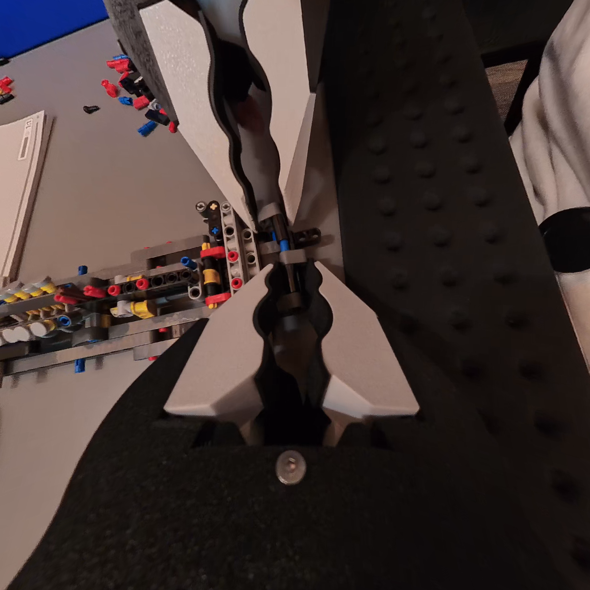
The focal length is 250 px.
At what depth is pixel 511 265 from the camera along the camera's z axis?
0.397 ft

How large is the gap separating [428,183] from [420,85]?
74mm

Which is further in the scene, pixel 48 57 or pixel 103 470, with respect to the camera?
pixel 48 57

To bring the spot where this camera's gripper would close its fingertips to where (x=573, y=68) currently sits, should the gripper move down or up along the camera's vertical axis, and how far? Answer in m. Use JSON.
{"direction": "up", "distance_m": 0.103}

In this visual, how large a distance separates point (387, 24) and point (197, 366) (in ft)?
0.842

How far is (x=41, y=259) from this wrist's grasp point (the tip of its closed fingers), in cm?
20.3

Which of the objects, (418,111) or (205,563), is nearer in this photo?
(205,563)

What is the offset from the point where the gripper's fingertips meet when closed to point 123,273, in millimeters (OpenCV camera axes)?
(-111, 1, 7)

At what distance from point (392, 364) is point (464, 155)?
13.6 centimetres

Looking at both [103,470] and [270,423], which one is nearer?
[103,470]

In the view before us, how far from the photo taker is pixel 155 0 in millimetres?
101

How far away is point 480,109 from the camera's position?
14.7 centimetres

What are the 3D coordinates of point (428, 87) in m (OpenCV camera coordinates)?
(0.085, -0.131, 0.157)

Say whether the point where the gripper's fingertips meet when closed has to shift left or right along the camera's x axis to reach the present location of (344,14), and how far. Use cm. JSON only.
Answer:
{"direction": "right", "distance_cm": 3.8}

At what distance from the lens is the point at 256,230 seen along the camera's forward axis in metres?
0.148

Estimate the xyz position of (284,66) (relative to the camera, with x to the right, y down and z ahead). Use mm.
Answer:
(-5, -101, 109)

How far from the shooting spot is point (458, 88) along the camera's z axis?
153 millimetres

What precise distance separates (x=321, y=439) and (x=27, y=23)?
480mm

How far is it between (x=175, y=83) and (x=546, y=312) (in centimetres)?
20.0

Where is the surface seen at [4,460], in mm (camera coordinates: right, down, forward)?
(-181, 103, 154)

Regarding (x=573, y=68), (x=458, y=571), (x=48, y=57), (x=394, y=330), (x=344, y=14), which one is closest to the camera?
(x=458, y=571)

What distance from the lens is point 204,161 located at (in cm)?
12.9

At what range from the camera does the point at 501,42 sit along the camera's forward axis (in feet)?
0.683

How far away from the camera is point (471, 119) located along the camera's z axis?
14.6 centimetres

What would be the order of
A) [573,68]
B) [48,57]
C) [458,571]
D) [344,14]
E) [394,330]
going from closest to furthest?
[458,571] < [394,330] < [573,68] < [344,14] < [48,57]

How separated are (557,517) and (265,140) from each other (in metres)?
0.257

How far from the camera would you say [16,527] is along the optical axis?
14.2 cm
